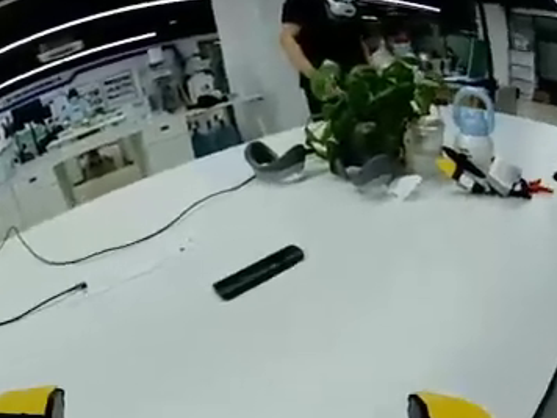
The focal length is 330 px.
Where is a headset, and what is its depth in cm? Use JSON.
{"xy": [276, 160], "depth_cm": 80.4}
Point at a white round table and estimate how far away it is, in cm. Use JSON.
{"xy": [238, 407], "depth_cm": 30.5}
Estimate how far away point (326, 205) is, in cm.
66.4
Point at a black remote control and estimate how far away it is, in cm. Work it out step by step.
Position in the image: (258, 273)
Edge pixels: (218, 294), (301, 251)
Size in pixels = √((301 - 218)² + (294 - 251)²) = 93 px
Real size ≈ 15.1 cm
Depth = focal length × real size / size in pixels = 330 × 15.1 / 93 = 53.6 cm
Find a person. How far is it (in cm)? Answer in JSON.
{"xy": [324, 24], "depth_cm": 130.3}
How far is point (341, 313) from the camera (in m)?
0.39
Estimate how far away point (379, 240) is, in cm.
51.1
